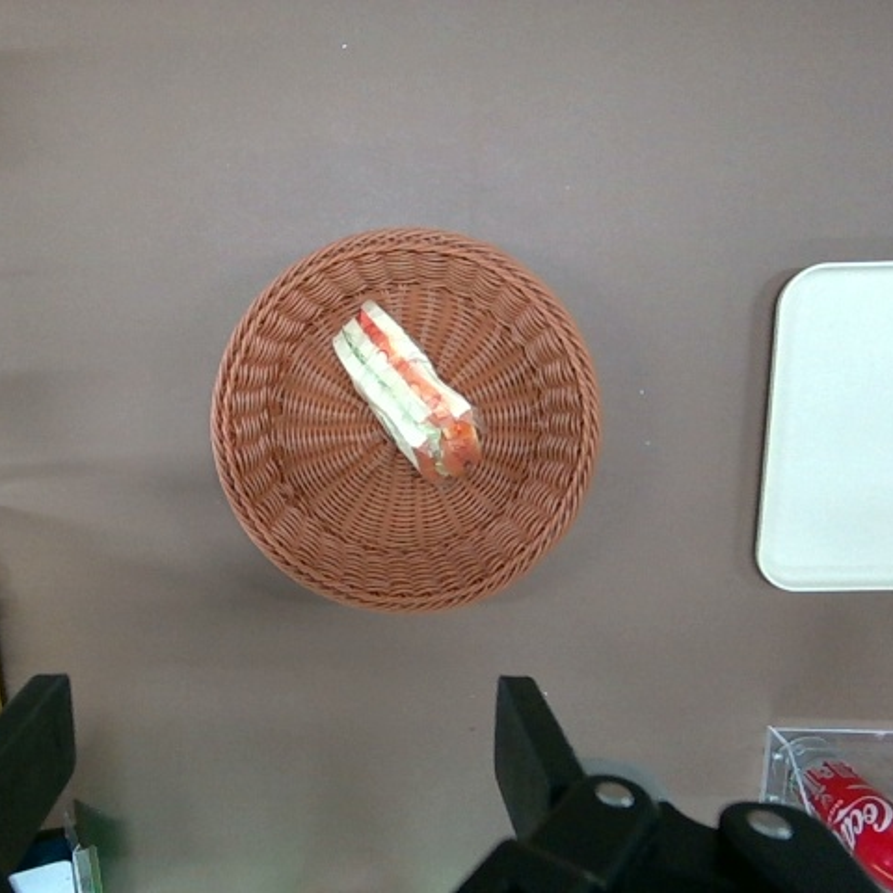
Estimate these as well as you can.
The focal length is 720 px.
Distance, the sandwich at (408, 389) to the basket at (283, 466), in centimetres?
14.8 cm
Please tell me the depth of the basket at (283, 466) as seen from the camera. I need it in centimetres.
60.1 cm
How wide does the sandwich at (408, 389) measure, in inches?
2.1 in
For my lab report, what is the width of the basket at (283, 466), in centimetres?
29.4 cm
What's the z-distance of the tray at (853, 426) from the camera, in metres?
0.580 m
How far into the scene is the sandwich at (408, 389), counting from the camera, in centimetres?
50.2 cm
